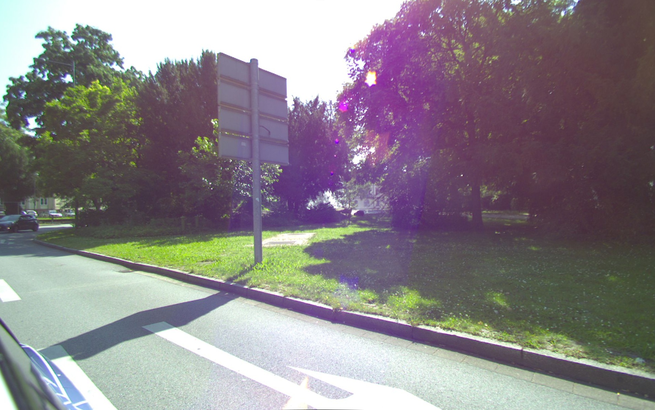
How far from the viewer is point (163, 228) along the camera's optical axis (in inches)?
696

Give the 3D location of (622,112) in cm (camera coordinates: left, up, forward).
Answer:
(-814, 240, 923)

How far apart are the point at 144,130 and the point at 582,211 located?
2219 centimetres

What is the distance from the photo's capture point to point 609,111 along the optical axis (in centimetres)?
921

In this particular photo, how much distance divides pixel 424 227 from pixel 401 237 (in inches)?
189

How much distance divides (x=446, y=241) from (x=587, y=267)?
4952 millimetres

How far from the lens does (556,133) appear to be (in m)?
9.62

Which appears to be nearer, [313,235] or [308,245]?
[308,245]

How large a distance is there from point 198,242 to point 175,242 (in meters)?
1.08

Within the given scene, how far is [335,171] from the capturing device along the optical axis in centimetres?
2766

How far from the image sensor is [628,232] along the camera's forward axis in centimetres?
935

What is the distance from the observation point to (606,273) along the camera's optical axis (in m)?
5.88

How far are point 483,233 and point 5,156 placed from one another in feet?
234

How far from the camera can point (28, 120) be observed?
29398 mm

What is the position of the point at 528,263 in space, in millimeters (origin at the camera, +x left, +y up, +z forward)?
(-4209, -1185, 6964)

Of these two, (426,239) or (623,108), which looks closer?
(623,108)

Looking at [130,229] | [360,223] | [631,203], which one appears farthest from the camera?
[360,223]

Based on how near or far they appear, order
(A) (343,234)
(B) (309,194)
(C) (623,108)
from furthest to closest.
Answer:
(B) (309,194) → (A) (343,234) → (C) (623,108)

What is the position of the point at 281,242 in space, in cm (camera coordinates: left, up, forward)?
(146, -134, 1205)

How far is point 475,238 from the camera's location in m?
11.5

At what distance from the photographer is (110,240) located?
1638 cm

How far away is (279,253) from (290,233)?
293 inches

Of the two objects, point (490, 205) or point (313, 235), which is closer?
point (313, 235)
